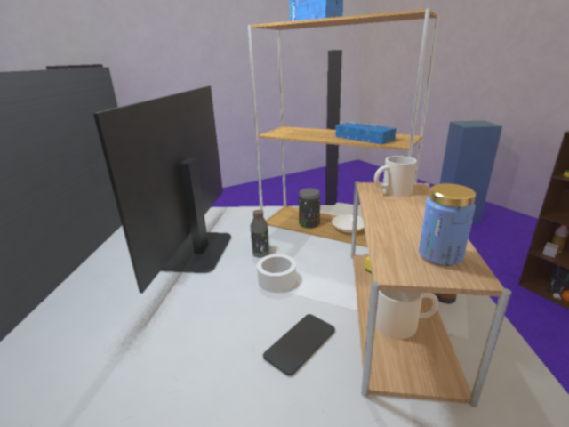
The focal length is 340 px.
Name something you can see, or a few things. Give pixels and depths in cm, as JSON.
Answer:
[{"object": "jar", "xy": [309, 208], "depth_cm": 108.5}, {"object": "bottle", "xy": [260, 235], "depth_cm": 94.6}, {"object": "bowl", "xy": [347, 223], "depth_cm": 113.4}, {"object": "mug", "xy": [397, 175], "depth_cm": 75.7}]

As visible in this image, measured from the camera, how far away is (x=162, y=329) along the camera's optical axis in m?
0.727

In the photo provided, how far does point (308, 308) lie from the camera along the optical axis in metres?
0.773

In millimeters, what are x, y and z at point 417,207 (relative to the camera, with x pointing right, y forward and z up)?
(279, 714, 12)

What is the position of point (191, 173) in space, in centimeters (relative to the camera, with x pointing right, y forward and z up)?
(-24.5, 89.4, 10.4)

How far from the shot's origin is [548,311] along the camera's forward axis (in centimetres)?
202.7

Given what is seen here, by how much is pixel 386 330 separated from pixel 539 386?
10.11 inches

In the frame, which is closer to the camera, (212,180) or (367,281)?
(367,281)

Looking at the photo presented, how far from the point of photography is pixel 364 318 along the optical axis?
722 mm

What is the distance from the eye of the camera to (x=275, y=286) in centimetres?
82.2

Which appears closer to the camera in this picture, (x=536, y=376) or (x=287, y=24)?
(x=536, y=376)

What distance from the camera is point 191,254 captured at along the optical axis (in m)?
0.985

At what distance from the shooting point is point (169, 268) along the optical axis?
0.924 m

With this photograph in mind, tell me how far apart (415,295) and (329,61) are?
81.33 inches

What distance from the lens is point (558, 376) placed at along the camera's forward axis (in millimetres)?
1623

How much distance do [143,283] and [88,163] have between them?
20.05 inches

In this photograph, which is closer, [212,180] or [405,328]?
[405,328]

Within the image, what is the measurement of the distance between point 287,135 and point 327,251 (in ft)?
1.207
